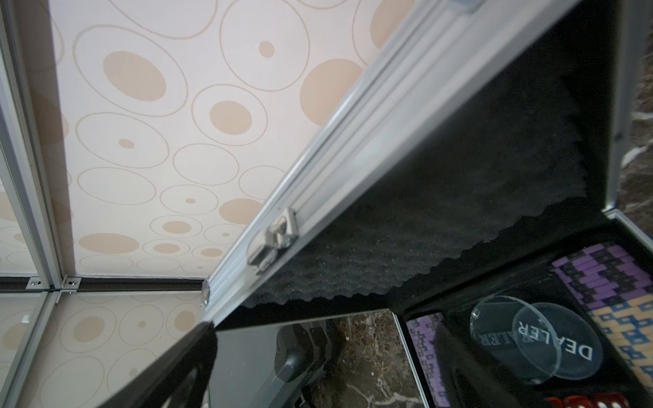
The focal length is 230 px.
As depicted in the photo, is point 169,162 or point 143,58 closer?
point 143,58

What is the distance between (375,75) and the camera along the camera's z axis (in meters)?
0.068

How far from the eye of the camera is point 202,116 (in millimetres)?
332

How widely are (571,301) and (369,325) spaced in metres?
0.221

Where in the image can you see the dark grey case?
[381,248]

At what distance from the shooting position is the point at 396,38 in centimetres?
6.4

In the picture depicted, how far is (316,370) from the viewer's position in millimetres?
333

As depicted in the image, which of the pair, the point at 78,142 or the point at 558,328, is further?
the point at 78,142

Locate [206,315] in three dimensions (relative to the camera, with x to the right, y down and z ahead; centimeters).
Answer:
(-6.5, 5.8, 12.5)

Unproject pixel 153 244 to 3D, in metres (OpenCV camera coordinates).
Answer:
(-0.436, 0.099, 0.580)

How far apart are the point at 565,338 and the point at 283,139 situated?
39.3cm

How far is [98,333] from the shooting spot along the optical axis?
24.34 inches

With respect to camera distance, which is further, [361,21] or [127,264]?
[127,264]

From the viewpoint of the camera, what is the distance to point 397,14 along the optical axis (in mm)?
273

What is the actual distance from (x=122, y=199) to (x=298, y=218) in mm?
507

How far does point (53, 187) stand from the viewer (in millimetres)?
375

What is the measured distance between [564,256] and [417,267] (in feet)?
0.342

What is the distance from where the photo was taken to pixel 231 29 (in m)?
0.255
